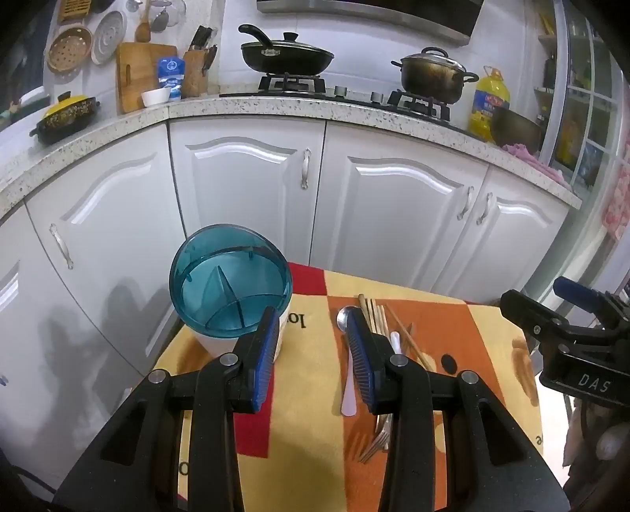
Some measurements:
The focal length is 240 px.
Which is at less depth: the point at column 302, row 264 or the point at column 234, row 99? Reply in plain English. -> Looking at the point at column 302, row 264 and the point at column 234, row 99, what sits nearer the lens is the point at column 234, row 99.
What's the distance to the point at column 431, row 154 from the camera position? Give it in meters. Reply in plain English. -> The distance between the lens and the point at column 431, row 154 is 0.504 m.
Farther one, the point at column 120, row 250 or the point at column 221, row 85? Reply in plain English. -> Given the point at column 120, row 250 and the point at column 221, row 85, the farther one from the lens is the point at column 221, row 85.
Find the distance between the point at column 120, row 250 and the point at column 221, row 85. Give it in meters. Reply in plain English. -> The distance separating the point at column 120, row 250 and the point at column 221, row 85 is roughly 0.931 m.
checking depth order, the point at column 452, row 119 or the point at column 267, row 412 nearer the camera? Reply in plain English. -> From the camera's viewpoint, the closer of the point at column 452, row 119 and the point at column 267, row 412 is the point at column 267, row 412.
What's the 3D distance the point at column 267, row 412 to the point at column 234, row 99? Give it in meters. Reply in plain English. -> The direct distance between the point at column 267, row 412 and the point at column 234, row 99 works out to 0.611 m.
